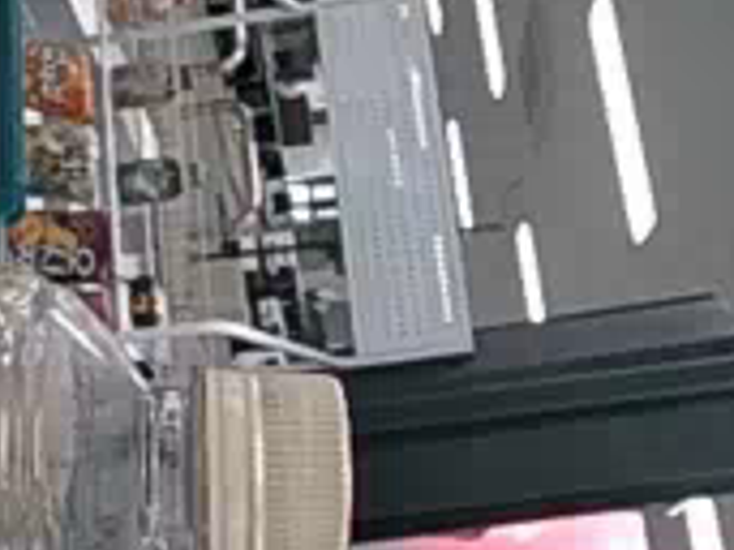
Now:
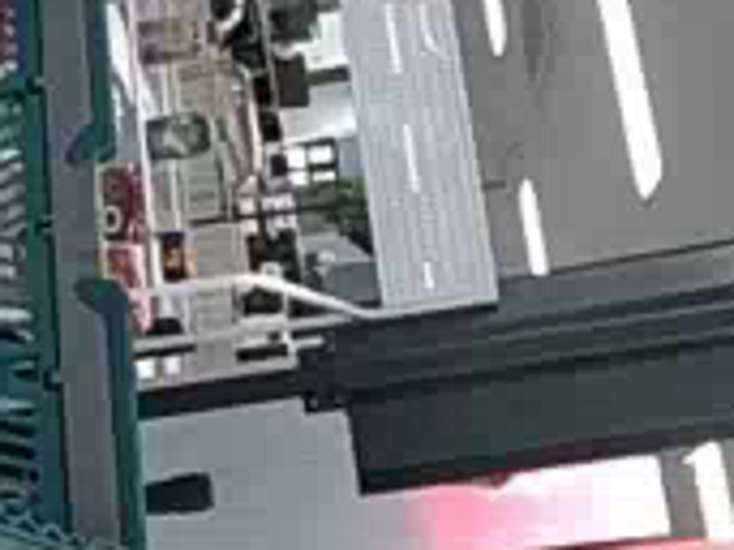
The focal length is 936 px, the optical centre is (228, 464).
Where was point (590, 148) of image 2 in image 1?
[587, 194]
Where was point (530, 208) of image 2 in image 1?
[527, 251]
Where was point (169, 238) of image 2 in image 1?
[137, 283]
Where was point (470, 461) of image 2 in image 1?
[443, 515]
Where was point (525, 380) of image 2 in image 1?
[500, 434]
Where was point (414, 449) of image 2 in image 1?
[386, 501]
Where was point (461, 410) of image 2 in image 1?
[434, 463]
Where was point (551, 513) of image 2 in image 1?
out of view
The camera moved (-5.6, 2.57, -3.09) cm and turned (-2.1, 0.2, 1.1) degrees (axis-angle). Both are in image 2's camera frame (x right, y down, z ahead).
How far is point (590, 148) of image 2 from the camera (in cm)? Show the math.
In image 1: (587, 194)
Lens distortion: small
Corrected for the turn = (587, 194) rotated by (2.1, -0.2, -1.1) degrees = (582, 150)
Shift in x = 582 - 590 = -8 px, too small to triangulate
Depth ~ 500.1 cm
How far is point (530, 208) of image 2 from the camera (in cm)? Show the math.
In image 1: (527, 251)
Lens distortion: small
Corrected for the turn = (527, 251) rotated by (2.1, -0.2, -1.1) degrees = (522, 209)
Shift in x = 522 - 530 = -8 px, too small to triangulate
Depth ~ 623.1 cm
